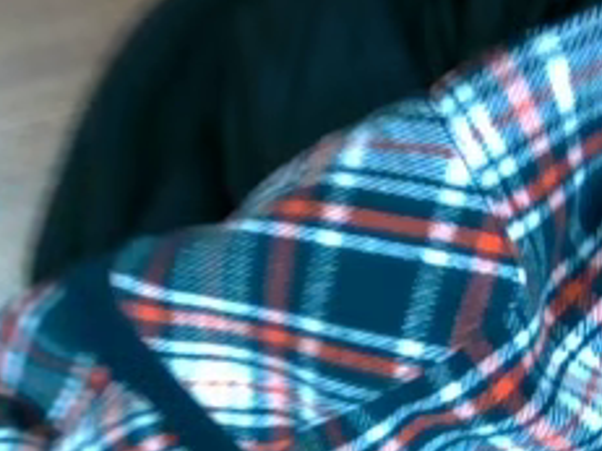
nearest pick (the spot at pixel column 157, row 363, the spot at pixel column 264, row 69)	the spot at pixel column 157, row 363
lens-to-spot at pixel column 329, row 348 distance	22.4 centimetres
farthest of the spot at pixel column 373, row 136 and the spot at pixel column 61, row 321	the spot at pixel column 61, row 321
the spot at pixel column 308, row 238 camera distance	22.1 centimetres
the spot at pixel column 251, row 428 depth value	24.0 centimetres
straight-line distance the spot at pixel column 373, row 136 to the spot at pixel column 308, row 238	3.0 centimetres
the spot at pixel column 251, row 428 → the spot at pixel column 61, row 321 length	7.7 centimetres
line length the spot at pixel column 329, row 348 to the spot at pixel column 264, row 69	12.1 centimetres
